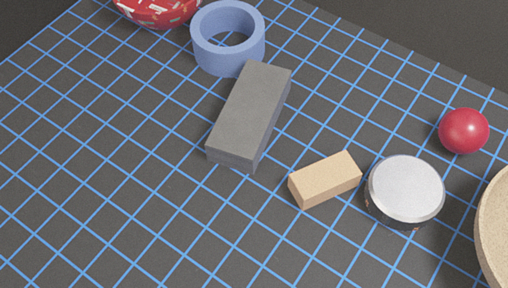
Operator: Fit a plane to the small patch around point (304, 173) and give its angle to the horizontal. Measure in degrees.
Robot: roughly 0 degrees
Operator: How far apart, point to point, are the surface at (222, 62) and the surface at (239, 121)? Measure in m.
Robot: roughly 0.104 metres
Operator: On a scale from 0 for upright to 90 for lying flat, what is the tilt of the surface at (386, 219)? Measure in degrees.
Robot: roughly 0 degrees
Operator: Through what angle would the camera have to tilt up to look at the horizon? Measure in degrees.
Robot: roughly 58 degrees
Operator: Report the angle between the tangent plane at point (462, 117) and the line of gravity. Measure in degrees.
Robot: roughly 69 degrees
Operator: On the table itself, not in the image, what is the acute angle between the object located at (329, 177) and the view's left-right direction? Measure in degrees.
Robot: roughly 25 degrees
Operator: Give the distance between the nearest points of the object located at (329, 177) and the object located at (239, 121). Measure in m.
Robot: roughly 0.043 metres
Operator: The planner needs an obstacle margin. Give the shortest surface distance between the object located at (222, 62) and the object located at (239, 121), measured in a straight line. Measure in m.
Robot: roughly 0.006 metres
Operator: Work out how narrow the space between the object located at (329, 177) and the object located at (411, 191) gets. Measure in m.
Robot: roughly 0.008 metres
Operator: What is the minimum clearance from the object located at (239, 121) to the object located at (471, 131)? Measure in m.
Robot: roughly 0.194 metres
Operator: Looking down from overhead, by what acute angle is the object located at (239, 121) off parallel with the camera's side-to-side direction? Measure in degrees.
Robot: roughly 69 degrees
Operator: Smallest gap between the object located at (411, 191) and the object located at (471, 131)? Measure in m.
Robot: roughly 0.040 metres
